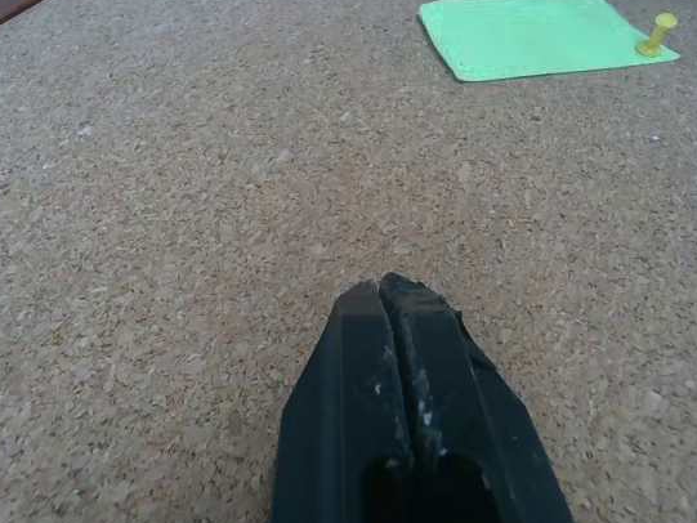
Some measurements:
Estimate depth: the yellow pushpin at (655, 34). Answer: 0.171 m.
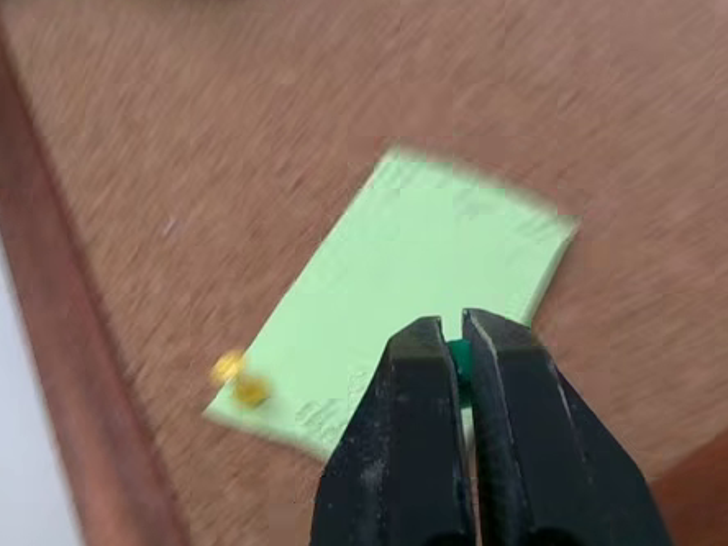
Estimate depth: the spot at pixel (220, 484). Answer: 0.133 m.
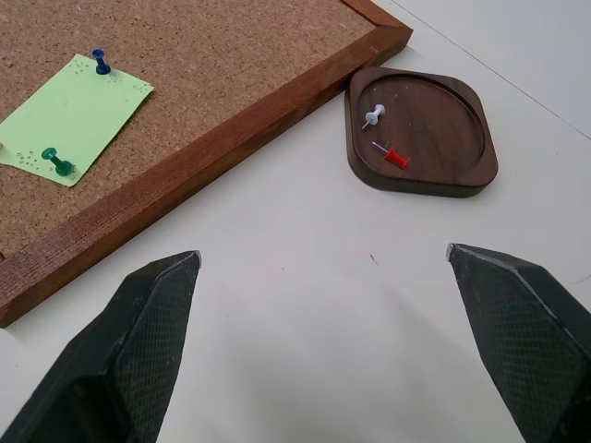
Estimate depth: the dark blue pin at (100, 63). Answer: 0.200 m.
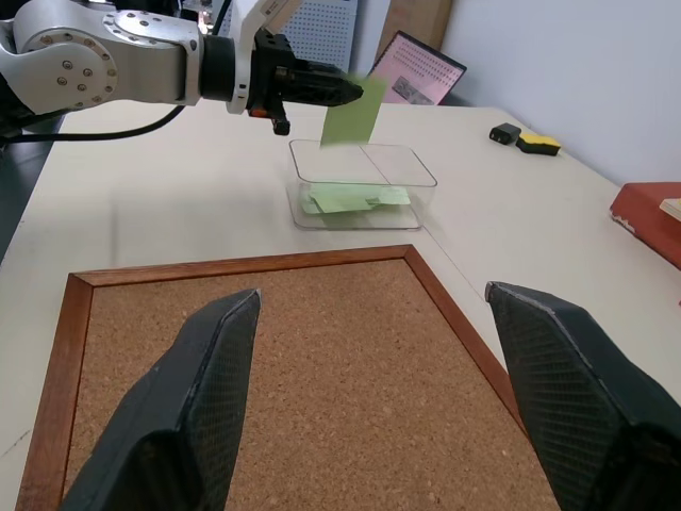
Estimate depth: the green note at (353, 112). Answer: 0.422 m.
